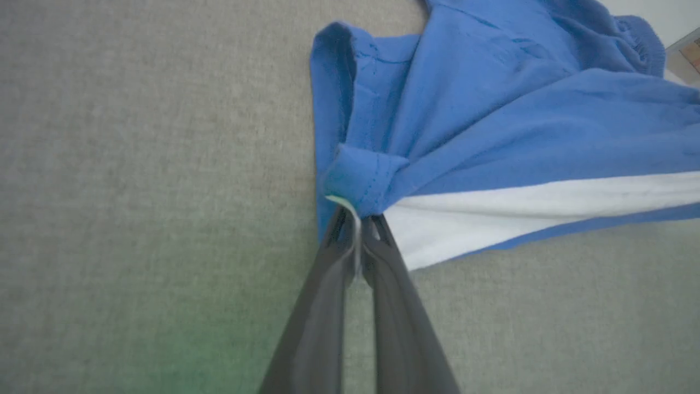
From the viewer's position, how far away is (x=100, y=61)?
10.5 cm

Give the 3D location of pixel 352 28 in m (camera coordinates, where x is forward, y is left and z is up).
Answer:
(0.126, -0.002, 0.075)

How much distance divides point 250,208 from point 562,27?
1.005 feet

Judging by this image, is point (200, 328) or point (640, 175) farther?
point (640, 175)

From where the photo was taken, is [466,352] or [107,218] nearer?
[107,218]

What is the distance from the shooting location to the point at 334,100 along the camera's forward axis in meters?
0.13

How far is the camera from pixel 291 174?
0.11m

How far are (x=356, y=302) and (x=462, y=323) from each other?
5.1cm

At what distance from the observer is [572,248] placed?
14.9cm

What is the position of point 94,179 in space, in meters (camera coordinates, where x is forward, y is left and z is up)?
(0.091, 0.090, 0.002)

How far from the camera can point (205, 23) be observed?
0.410 feet

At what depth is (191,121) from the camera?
10.8cm

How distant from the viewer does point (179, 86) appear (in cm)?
11.1

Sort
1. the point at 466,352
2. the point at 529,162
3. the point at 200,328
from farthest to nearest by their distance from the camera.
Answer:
the point at 529,162 → the point at 466,352 → the point at 200,328

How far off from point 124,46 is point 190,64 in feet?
0.09

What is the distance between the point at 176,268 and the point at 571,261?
0.20 meters

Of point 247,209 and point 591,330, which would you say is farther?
point 591,330

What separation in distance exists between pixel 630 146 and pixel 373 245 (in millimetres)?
176

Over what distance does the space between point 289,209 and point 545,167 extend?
0.13 m

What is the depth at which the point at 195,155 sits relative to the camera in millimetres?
104

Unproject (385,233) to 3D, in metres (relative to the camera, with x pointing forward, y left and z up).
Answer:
(0.090, -0.013, -0.016)

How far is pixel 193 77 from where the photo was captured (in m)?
0.11

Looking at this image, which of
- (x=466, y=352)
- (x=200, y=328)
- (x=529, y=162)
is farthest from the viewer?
(x=529, y=162)
